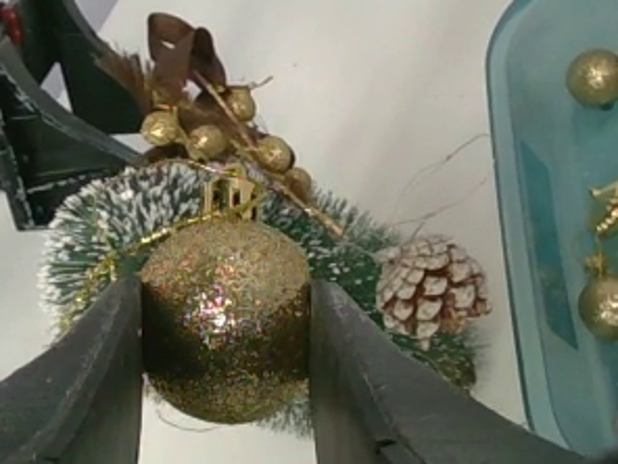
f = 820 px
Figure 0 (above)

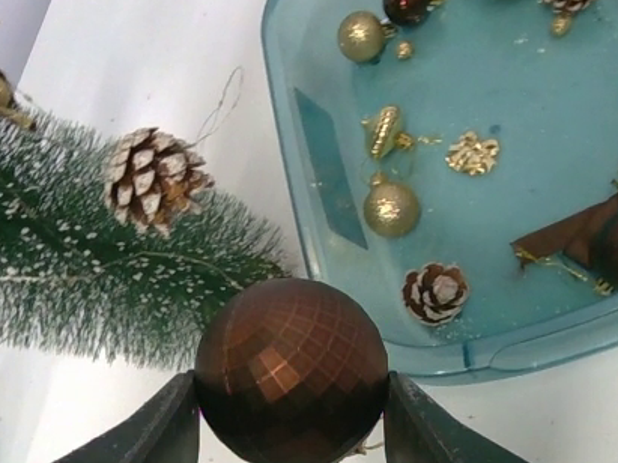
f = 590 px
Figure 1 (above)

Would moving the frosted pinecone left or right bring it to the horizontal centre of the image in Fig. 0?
Left.
